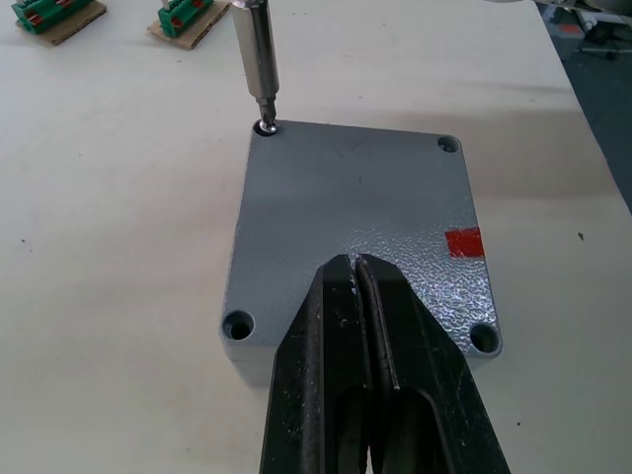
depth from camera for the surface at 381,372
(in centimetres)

approximately 6.2 centimetres

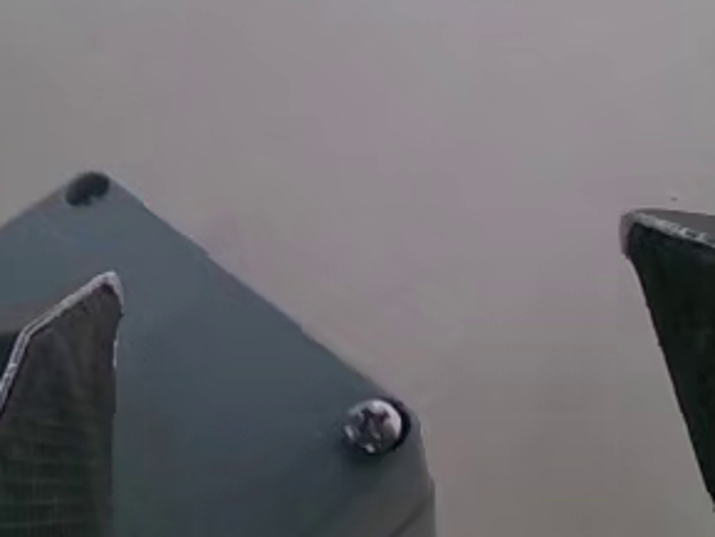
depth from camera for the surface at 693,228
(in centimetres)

approximately 8.9 centimetres

